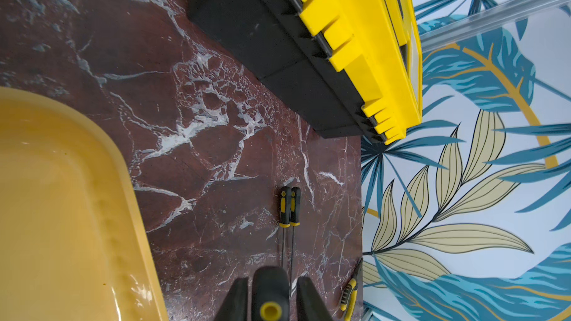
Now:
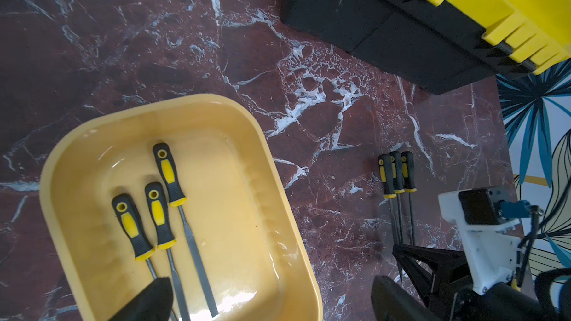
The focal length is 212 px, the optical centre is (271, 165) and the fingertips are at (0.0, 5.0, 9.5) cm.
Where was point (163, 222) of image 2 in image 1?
out of view
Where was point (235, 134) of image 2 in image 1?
[84, 153]
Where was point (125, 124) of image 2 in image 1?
out of view
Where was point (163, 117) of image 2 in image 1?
out of view
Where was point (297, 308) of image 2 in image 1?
out of view
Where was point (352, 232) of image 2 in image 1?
[236, 271]
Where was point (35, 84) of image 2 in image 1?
out of view
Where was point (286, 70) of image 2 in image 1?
[185, 78]
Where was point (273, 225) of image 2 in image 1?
[129, 281]
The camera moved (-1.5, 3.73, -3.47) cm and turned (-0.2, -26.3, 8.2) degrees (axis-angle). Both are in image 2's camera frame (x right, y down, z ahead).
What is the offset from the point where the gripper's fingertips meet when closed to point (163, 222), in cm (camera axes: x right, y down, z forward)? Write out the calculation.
Match in image 1: out of view, so can't triangulate
Depth by eye ≈ 20.5 cm
Right of the camera ≈ -10.4 cm
Down from the camera ≈ 5.1 cm
Offset = (right, down, depth) − fingertips = (-10.4, 5.1, 20.5) − (0.0, 5.0, 9.5) = (-10.4, 0.1, 11.0) cm
Would the fingertips close on that exact spot? no
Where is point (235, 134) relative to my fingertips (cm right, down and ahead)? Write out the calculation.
Match in image 1: (84, 153)
Lens distortion: small
Corrected for the turn = (84, 153) rotated by (0.2, 26.3, -8.2) degrees = (214, 170)
Parallax in y = 170 − 134 = 36 px
Pixels from centre = 170 − 165 = 5 px
Depth = (focal length × move down − pixels from centre × move ahead) ÷ parallax = (212 × 3.73 − 5 × (-3.47)) ÷ 36 = (790.76 − (-17.35)) ÷ 36 = 808.11 ÷ 36 = 22.4 cm
Right of the camera = (x − centre x) × depth ÷ focal length = (235 − 271) × 22.4 ÷ 212 = -3.8 cm
Down from the camera = (y − centre y) × depth ÷ focal length = (134 − 165) × 22.4 ÷ 212 = -3.3 cm
Offset = (right, down, depth) − fingertips = (-3.8, -3.3, 22.4) − (0.0, 5.0, 9.5) = (-3.8, -8.3, 12.9) cm
Would the fingertips close on that exact spot? no
